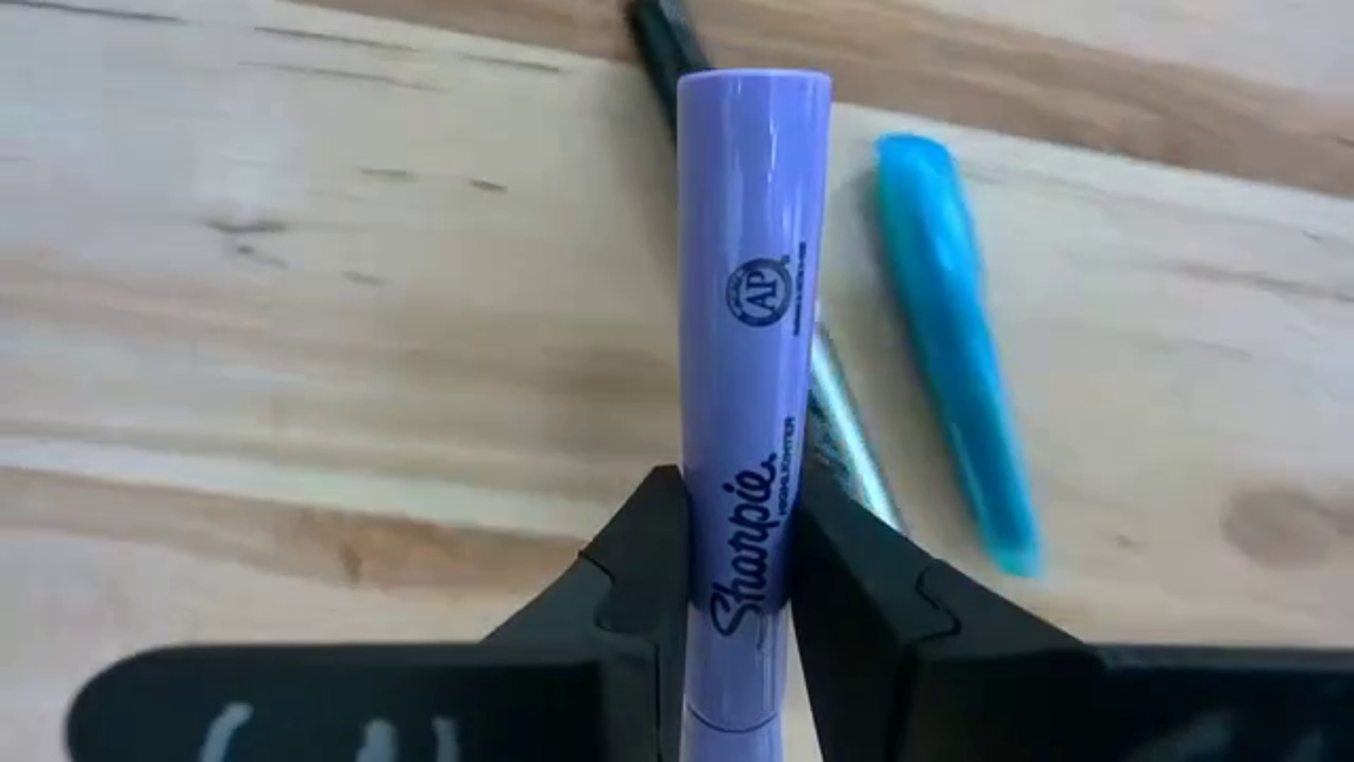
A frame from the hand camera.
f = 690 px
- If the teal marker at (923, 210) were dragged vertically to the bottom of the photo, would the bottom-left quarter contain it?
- no
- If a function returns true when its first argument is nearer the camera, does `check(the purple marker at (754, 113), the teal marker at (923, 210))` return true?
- yes
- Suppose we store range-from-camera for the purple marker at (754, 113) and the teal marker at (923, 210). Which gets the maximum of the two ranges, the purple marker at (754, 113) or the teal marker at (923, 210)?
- the teal marker
